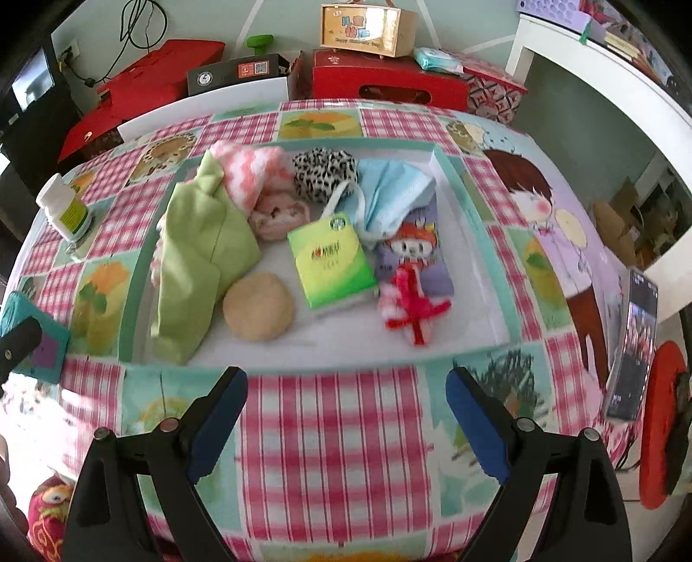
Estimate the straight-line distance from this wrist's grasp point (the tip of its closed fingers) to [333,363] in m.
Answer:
0.04

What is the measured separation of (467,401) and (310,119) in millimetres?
381

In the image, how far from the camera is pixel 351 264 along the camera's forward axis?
173 mm

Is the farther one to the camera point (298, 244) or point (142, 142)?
point (142, 142)

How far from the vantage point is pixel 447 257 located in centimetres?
21.3

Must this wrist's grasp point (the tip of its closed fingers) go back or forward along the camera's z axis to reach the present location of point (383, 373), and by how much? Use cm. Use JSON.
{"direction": "forward", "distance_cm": 4.3}

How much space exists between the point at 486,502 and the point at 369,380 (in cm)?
13.2

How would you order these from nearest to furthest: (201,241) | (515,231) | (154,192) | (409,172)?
(201,241), (409,172), (515,231), (154,192)

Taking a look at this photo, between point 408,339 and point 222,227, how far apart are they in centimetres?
15.2

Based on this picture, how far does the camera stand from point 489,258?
0.628ft

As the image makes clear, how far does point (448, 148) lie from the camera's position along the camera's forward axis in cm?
29.5

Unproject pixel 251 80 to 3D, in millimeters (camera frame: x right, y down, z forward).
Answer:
(-171, -397, 341)

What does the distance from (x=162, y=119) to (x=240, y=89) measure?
18.2 cm

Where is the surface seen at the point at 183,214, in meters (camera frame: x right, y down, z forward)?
(-0.113, -0.058, 0.155)

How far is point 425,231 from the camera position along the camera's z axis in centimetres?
20.0

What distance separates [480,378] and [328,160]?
23.2 cm

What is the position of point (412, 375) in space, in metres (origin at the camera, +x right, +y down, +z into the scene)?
(0.047, 0.053, 0.172)

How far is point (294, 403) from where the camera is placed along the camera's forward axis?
16.2 centimetres

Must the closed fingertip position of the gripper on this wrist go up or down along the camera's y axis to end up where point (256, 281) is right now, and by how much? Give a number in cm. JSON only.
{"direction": "up", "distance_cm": 4.8}

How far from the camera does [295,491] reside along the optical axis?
0.439 ft

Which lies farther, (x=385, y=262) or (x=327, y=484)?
(x=385, y=262)

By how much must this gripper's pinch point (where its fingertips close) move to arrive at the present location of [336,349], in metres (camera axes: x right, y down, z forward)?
(-0.007, -0.002, 0.048)

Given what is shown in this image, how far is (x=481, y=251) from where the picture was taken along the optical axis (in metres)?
0.20

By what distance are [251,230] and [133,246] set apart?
159mm

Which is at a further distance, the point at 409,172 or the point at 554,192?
the point at 554,192

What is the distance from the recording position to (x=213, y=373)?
161 mm

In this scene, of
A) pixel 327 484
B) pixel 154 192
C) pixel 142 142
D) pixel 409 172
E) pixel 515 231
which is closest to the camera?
pixel 327 484
